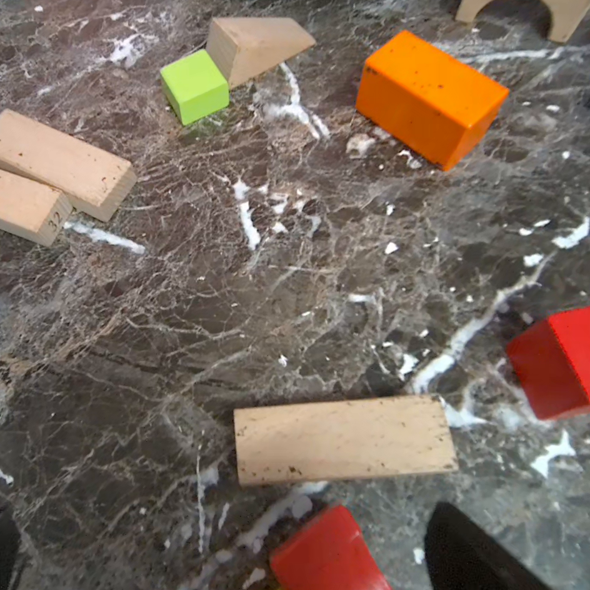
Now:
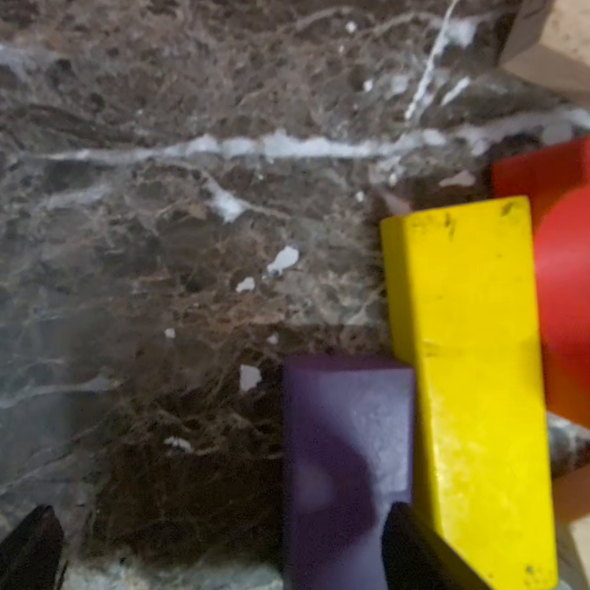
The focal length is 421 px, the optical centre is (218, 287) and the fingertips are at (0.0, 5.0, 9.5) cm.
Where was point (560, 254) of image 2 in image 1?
out of view
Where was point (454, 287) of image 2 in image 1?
out of view
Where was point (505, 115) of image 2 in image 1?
[262, 513]
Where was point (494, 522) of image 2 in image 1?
out of view
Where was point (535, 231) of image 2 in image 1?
out of view
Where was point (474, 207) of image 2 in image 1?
out of view
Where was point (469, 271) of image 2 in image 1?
out of view
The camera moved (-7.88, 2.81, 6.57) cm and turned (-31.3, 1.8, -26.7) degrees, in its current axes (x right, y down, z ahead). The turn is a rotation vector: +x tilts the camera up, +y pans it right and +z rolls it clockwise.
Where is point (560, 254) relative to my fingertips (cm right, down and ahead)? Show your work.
Same point in image 1: out of view, so can't triangulate
Depth ≈ 9.8 cm
Right of the camera = (x - centre x) * depth / focal length = (560 - 218) * 9.8 / 421 = 8.0 cm
Down from the camera = (y - centre y) * depth / focal length = (254 - 287) * 9.8 / 421 = -0.8 cm
From the fingertips = (right, down, depth) - fingertips = (8.0, -0.8, 9.8) - (0.0, 5.0, 9.5) = (8.0, -5.8, 0.3) cm
Between the fingers? no
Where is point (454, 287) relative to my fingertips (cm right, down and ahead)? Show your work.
Same point in image 1: out of view, so can't triangulate
Depth ≈ 9.6 cm
Right of the camera = (x - centre x) * depth / focal length = (454 - 218) * 9.6 / 421 = 5.4 cm
Down from the camera = (y - centre y) * depth / focal length = (287 - 287) * 9.6 / 421 = 0.0 cm
From the fingertips = (right, down, depth) - fingertips = (5.4, 0.0, 9.6) - (0.0, 5.0, 9.5) = (5.4, -5.0, 0.1) cm
Between the fingers? no
